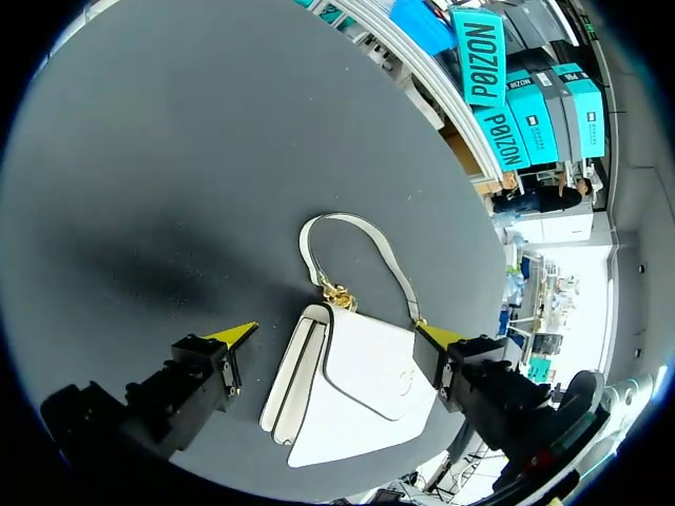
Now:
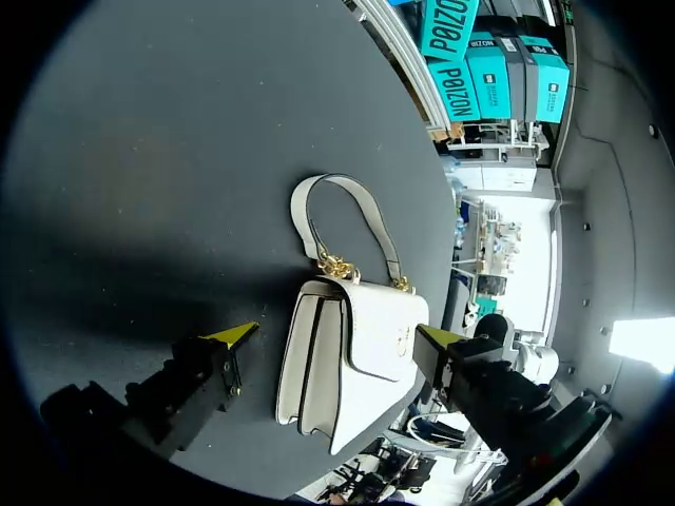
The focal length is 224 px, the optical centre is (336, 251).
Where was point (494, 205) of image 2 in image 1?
[553, 258]
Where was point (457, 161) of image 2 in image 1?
[517, 215]
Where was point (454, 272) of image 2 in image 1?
[510, 331]
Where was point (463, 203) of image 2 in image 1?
[524, 259]
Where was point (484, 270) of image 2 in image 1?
[541, 328]
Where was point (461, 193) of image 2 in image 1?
[522, 248]
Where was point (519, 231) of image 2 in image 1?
[578, 284]
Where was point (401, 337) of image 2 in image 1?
[404, 374]
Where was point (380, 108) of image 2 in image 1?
[413, 161]
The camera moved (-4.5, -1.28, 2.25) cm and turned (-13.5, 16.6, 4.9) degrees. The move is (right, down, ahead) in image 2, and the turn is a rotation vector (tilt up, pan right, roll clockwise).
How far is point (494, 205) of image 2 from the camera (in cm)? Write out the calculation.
In image 1: (553, 258)
Lens distortion: too large to triangulate
Depth by eye ≈ 426.0 cm
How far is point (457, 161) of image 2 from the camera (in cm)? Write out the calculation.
In image 1: (517, 215)
Lens distortion: too large to triangulate
Depth by eye ≈ 342.4 cm
